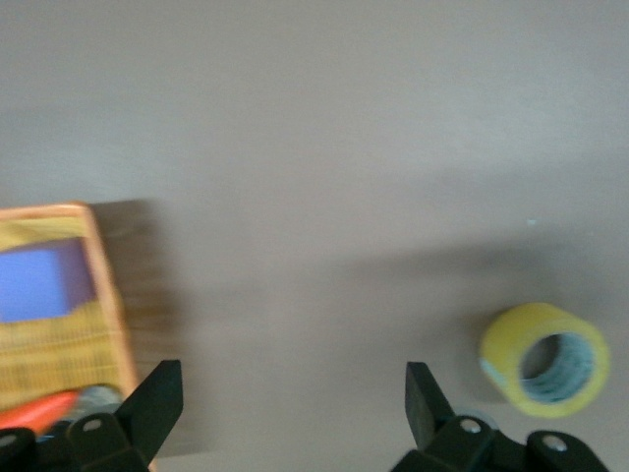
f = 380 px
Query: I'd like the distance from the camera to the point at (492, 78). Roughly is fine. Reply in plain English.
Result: Around 0.38 m.
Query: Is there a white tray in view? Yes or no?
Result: no
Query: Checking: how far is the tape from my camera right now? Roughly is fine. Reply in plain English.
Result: Roughly 0.37 m from the viewpoint.
